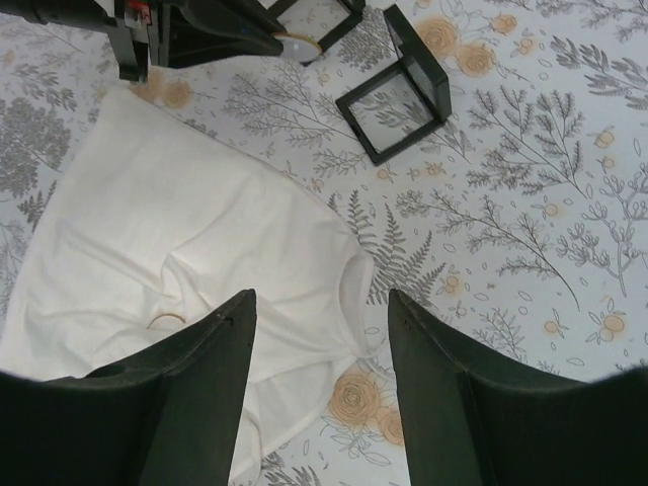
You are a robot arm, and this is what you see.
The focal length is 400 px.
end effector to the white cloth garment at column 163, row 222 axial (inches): 7.1
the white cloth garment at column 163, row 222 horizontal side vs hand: left
